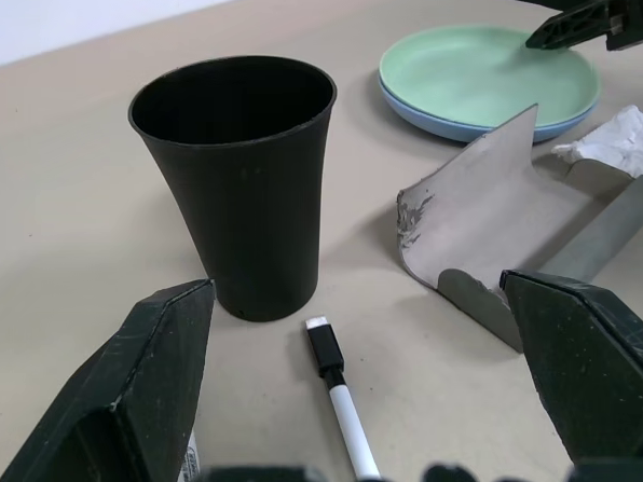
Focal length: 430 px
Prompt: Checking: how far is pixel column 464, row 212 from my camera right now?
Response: ~26.9 cm

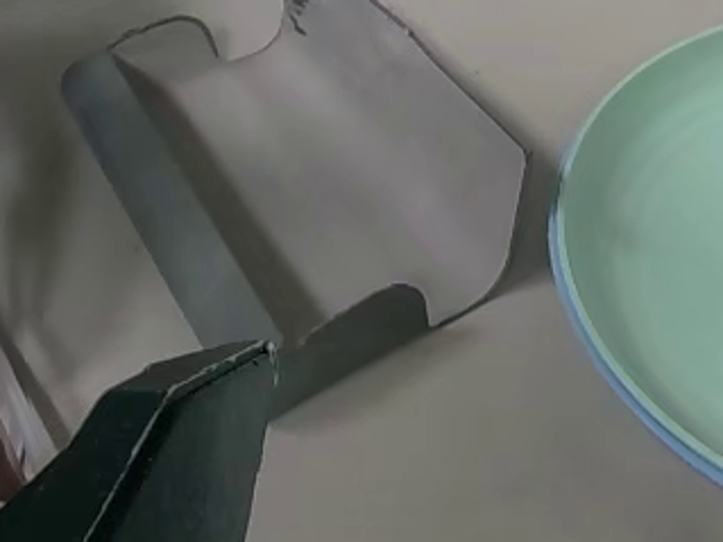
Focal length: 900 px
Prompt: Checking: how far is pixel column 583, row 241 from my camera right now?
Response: ~25.6 cm

